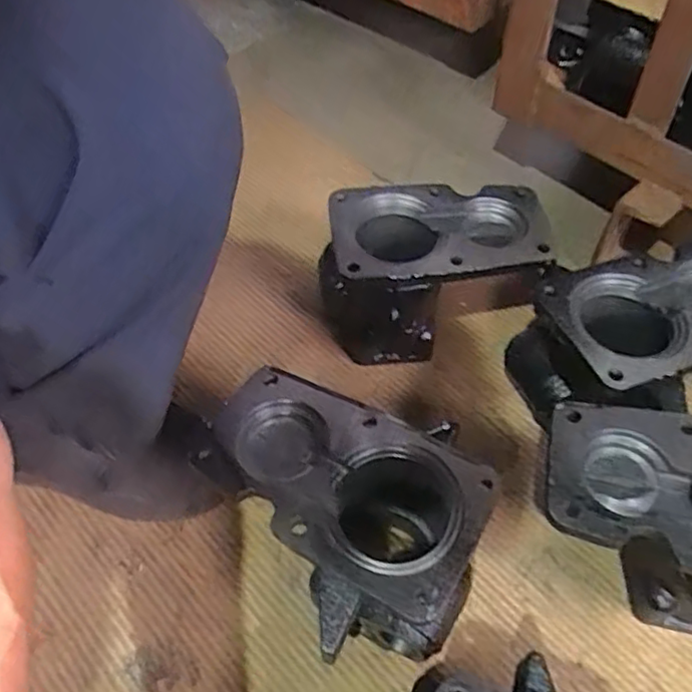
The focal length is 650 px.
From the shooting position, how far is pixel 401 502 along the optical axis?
48.5cm

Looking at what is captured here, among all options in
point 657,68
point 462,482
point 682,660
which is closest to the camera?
point 462,482

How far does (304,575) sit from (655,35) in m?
0.534

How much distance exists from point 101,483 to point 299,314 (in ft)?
0.825

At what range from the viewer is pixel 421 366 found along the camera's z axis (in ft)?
2.053

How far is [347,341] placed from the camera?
24.83 inches

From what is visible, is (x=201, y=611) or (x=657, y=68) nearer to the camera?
(x=201, y=611)

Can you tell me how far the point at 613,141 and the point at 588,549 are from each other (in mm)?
379

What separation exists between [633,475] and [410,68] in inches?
27.56

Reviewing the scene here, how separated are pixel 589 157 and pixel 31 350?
0.579 metres

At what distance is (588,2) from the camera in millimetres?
617

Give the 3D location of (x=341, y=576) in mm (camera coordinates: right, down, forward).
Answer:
(-3, 136, 383)

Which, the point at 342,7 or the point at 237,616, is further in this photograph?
the point at 342,7

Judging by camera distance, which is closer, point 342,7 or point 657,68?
point 657,68

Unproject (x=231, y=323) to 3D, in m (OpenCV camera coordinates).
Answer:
(-0.115, -0.023, 0.653)

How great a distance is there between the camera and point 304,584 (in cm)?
49.7

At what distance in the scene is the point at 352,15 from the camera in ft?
3.088

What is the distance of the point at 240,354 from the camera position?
24.88 inches

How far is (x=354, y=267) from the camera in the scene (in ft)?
1.714

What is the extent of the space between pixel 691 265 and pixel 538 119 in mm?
236

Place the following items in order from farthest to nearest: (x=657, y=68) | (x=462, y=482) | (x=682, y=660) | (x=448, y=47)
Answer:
1. (x=448, y=47)
2. (x=657, y=68)
3. (x=682, y=660)
4. (x=462, y=482)

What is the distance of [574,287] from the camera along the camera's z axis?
1.678 feet

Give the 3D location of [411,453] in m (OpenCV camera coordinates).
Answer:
(0.043, 0.071, 0.428)
